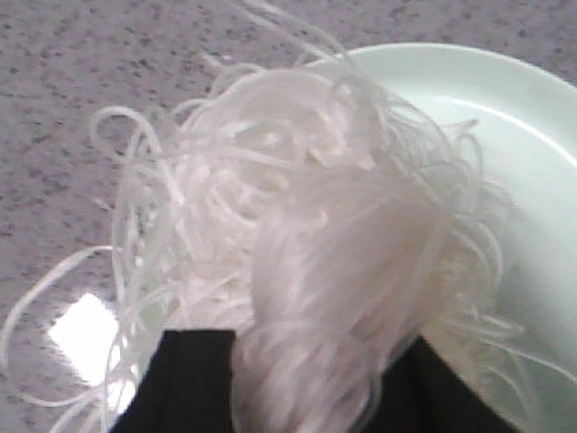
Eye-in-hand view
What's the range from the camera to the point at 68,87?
The camera is 28.2 centimetres from the point at 68,87.

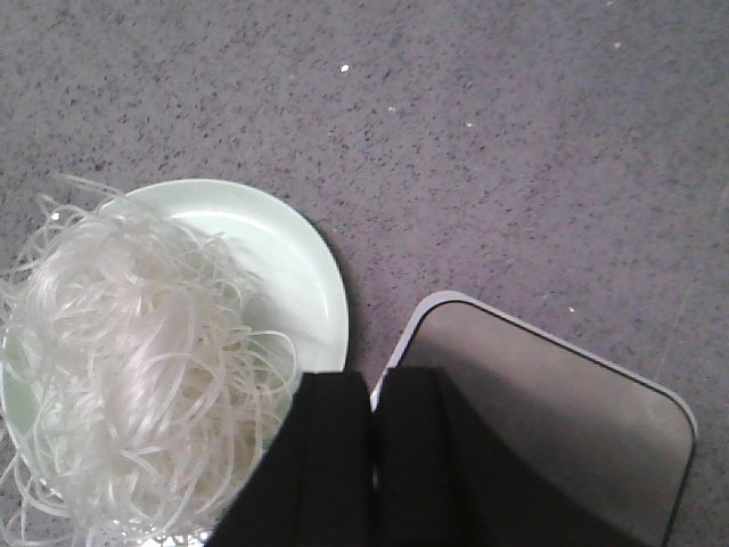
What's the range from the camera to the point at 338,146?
The camera is 36.9 centimetres from the point at 338,146.

